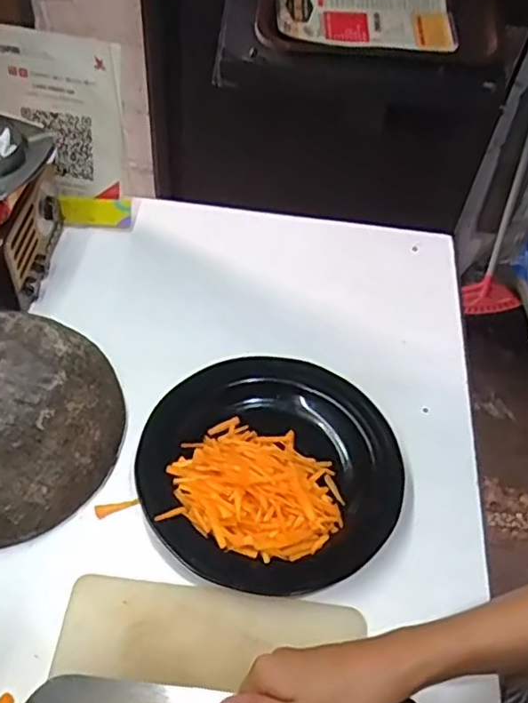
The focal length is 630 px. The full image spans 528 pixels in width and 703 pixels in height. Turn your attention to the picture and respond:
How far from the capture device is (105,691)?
42.3cm

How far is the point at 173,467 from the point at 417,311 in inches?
13.60

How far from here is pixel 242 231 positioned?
2.584 ft

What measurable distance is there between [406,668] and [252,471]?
189 mm

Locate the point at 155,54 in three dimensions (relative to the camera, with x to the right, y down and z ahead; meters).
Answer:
(-0.272, -0.740, 1.588)

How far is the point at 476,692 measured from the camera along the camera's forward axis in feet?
1.520

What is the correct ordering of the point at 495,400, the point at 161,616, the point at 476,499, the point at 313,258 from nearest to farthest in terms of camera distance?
the point at 161,616 → the point at 476,499 → the point at 313,258 → the point at 495,400

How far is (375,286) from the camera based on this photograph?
2.417ft

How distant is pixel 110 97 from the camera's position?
70.4 centimetres

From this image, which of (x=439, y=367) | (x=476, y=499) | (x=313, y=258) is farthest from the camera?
(x=313, y=258)

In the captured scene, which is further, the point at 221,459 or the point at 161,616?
the point at 221,459

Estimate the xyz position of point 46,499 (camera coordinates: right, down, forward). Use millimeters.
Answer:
(-179, 122, 510)

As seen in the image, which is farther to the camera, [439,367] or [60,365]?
[439,367]

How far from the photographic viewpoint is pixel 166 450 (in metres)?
0.554

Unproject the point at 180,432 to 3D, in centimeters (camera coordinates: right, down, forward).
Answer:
(-7.7, 7.4, 57.1)

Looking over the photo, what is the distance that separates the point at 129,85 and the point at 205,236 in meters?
1.208

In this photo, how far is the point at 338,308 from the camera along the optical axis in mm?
709

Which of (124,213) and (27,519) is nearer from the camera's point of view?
(27,519)

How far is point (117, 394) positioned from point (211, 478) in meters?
0.136

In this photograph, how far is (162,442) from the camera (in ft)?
1.827

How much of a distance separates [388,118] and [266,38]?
307 mm

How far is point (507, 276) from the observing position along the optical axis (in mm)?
1805

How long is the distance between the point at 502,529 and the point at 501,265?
729 millimetres
